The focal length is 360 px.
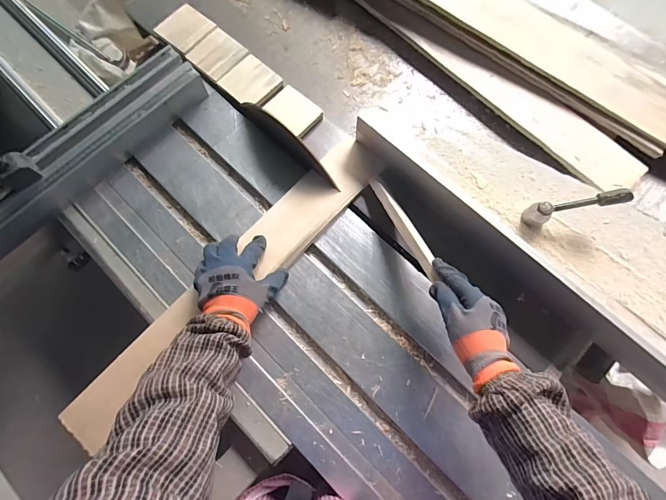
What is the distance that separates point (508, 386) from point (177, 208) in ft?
1.834

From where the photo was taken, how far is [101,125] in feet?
1.980

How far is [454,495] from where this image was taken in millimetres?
503

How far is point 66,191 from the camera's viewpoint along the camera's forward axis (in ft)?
2.012

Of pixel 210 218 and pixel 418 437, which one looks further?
pixel 210 218

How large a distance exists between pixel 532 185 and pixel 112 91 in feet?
2.347

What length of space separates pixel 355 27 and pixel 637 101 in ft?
1.675

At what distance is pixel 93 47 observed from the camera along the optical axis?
36.90 inches

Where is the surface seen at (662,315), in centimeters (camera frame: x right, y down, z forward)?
(46.1, 9.1, 50.7)

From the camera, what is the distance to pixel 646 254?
0.530 m

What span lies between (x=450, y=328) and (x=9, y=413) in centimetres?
134.7

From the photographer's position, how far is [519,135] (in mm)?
635

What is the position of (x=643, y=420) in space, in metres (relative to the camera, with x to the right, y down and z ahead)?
(0.719, 0.394, 0.840)

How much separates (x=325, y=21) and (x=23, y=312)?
1.149 metres

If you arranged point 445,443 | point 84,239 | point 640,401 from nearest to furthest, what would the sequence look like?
point 445,443 < point 84,239 < point 640,401

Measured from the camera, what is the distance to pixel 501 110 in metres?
0.641

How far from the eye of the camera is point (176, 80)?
63.8 cm

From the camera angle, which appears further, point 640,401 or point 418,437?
point 640,401

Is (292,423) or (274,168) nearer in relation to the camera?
(292,423)

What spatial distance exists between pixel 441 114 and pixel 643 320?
0.447 meters

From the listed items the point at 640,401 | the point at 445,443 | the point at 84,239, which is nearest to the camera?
the point at 445,443

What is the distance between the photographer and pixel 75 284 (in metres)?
1.181

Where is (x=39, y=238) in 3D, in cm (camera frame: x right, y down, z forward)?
(-52.4, -2.0, 64.9)
